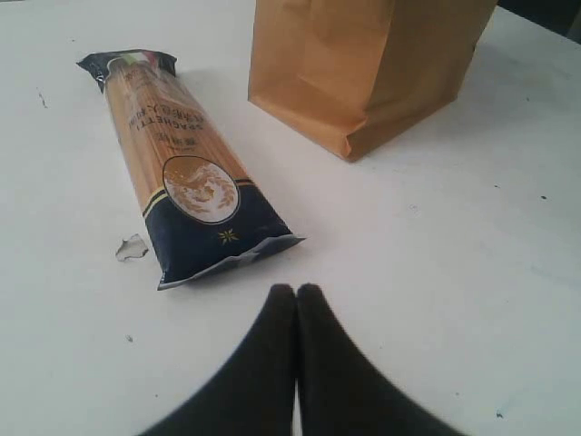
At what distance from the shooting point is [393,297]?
0.305 m

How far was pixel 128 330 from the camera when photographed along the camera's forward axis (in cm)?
26.1

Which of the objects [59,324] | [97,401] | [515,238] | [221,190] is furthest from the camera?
[515,238]

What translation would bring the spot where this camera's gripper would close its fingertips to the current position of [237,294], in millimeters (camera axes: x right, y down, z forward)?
(-35, 31, 170)

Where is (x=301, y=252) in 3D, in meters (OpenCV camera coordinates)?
(0.009, 0.040, 0.325)

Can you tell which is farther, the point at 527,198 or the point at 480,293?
the point at 527,198

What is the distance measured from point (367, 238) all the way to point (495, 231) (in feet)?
0.366

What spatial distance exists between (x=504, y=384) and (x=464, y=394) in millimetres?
28

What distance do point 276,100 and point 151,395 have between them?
29.2 centimetres

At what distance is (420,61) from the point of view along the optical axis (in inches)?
15.48

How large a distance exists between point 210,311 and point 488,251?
21.9cm

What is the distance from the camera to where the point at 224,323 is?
273mm

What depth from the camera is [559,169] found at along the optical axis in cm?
45.2

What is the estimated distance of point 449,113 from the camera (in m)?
0.510

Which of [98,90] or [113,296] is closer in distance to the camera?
[113,296]

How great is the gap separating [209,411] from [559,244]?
1.248 ft

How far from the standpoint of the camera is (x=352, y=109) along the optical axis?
0.388m

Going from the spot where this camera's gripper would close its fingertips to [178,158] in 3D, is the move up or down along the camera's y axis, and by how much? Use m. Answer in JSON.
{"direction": "up", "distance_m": 0.060}

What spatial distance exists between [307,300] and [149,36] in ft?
1.750

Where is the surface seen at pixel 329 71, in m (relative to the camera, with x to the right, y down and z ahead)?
(0.035, -0.107, 0.380)

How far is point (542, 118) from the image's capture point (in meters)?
0.532

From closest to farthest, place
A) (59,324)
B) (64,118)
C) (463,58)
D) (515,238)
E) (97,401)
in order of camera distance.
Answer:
(97,401) < (59,324) < (515,238) < (64,118) < (463,58)

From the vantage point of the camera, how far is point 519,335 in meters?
0.296

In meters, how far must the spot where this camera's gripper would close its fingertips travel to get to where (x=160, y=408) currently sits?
0.152

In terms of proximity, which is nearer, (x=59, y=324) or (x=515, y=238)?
(x=59, y=324)

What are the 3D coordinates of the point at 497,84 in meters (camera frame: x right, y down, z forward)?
(0.272, -0.149, 0.589)

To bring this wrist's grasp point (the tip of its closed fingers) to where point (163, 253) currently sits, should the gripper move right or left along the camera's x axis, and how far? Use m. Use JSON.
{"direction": "left", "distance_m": 0.078}
